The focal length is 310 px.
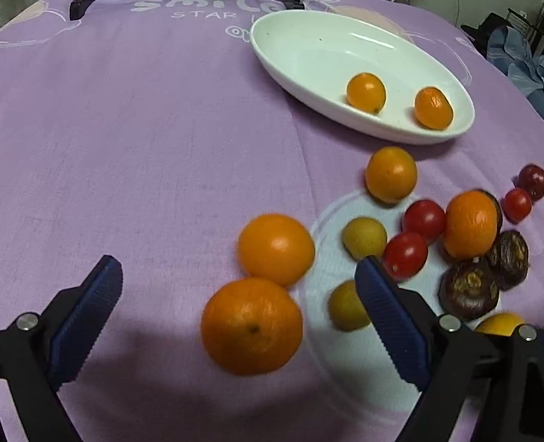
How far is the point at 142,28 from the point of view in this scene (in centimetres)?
29.4

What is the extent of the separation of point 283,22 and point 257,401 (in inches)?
14.59

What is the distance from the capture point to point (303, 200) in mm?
200

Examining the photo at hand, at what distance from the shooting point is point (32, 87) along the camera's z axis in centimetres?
20.6

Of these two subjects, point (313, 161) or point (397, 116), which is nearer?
point (313, 161)

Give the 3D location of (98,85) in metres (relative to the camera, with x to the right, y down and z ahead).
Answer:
(-0.152, -0.116, 0.225)

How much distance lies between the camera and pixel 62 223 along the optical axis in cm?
15.4

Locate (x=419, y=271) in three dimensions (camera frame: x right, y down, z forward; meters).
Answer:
(0.089, 0.033, 0.173)

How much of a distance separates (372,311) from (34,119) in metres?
0.265

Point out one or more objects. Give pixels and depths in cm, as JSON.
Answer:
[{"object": "white oval plate", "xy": [314, 53], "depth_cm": 32.4}, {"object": "purple cloth", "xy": [86, 154], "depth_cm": 18.4}, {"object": "large orange", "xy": [251, 325], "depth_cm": 11.9}]

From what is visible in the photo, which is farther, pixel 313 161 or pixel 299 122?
pixel 299 122

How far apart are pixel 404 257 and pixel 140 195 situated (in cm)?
15.9

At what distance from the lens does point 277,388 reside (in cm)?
13.4

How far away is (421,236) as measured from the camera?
17.5 cm

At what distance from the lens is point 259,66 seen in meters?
0.280

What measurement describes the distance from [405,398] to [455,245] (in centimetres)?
9.7

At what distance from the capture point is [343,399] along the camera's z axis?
0.135 meters

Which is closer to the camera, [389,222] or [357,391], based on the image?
[357,391]
